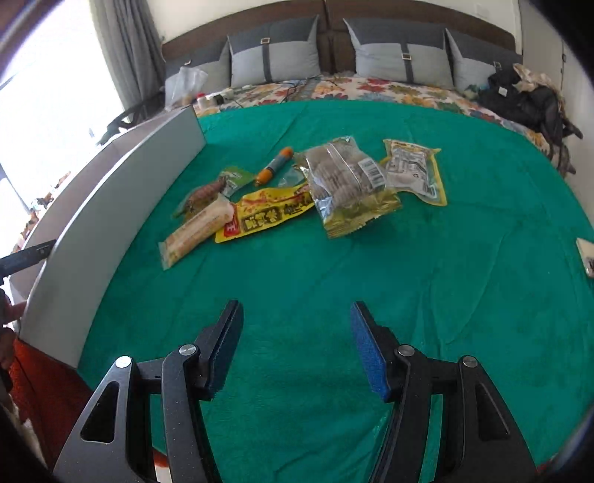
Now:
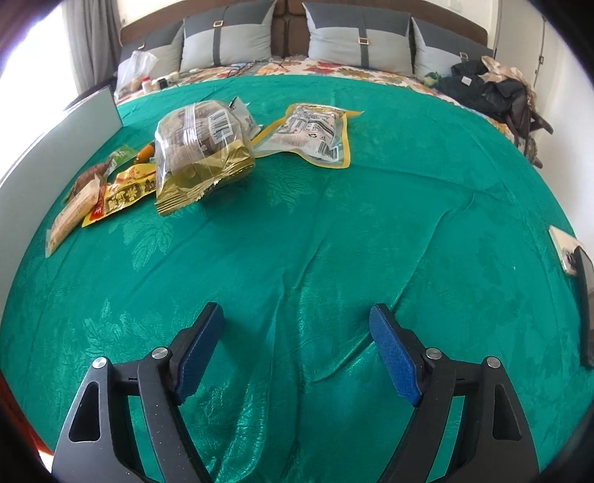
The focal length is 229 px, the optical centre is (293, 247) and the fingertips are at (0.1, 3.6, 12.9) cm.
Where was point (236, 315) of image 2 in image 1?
[389, 318]
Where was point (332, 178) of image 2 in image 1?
[434, 210]
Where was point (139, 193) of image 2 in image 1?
[279, 215]
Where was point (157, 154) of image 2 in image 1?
[313, 187]
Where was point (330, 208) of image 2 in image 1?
[437, 235]
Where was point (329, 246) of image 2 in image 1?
[441, 262]
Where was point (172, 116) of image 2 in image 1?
[315, 155]
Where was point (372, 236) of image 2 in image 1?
[462, 255]
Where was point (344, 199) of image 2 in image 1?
[444, 227]
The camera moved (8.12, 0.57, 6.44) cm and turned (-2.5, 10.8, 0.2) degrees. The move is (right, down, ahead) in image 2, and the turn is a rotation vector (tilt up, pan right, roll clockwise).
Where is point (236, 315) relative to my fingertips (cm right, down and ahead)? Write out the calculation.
Same point in image 1: (389, 318)
Lens distortion: too large to triangulate
Depth: about 11.9 cm
Right of the camera: about -3.1 cm
Down from the camera: about 3.7 cm
Offset = (right, down, depth) - fingertips = (-3.1, 3.7, 11.9) - (0.1, 3.6, 12.9) = (-3.2, 0.1, -1.0) cm
Would closing now pinch that exact spot? maybe
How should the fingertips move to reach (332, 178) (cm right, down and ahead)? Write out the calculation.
Same point in image 1: (434, 210)
Lens distortion: too large to triangulate
Depth: about 18.4 cm
Right of the camera: about 3.3 cm
Down from the camera: about -5.8 cm
Offset = (right, down, depth) - fingertips = (3.3, -5.8, 18.4) - (0.1, 3.6, 12.9) = (3.2, -9.4, 5.5) cm
Would closing now pinch that exact spot? no
